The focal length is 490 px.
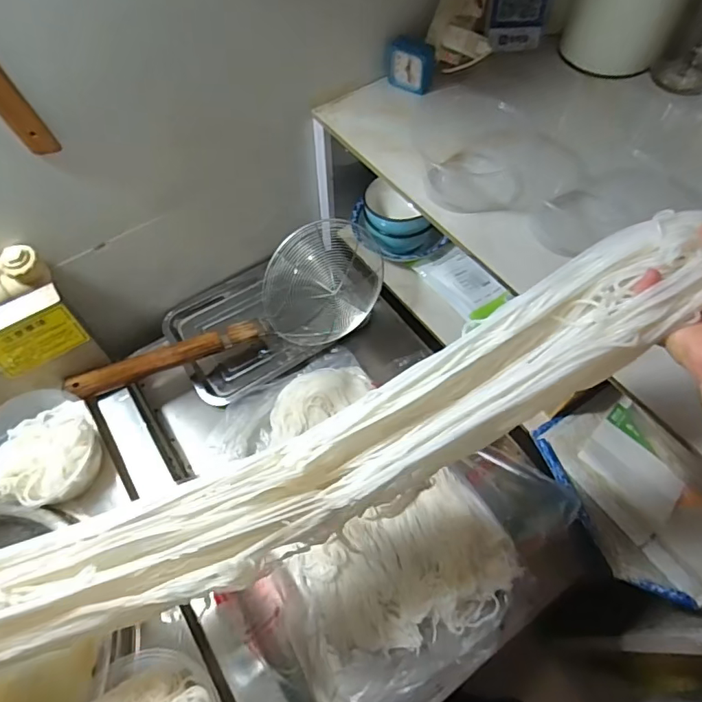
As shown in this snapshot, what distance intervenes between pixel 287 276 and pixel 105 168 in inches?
12.22

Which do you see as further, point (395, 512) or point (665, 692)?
point (665, 692)

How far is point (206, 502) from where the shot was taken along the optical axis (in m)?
0.407

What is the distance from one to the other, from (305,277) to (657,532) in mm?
616

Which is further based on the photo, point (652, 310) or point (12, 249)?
point (12, 249)

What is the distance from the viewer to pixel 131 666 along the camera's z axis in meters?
0.524

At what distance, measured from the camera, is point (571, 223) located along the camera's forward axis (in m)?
0.569

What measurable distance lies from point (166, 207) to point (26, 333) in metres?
0.265

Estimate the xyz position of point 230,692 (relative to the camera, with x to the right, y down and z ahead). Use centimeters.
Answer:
(-12.0, 33.8, 50.2)

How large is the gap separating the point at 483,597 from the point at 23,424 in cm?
58.8

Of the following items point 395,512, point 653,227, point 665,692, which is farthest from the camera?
point 665,692

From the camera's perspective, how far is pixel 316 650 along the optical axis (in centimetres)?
58.9

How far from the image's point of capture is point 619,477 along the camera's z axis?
2.134ft

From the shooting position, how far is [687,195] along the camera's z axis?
1.926ft

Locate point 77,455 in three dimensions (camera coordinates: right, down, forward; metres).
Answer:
(-0.312, 0.118, 0.564)

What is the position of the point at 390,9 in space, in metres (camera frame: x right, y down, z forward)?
(0.056, -0.490, 0.690)

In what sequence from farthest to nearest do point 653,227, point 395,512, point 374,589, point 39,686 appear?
point 39,686, point 374,589, point 395,512, point 653,227

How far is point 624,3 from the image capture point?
0.631m

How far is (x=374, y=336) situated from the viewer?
807 mm

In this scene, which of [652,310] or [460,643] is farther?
[460,643]

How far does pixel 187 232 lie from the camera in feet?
2.494

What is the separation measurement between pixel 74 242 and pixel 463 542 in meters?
0.630

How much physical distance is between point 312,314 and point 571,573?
0.528 m
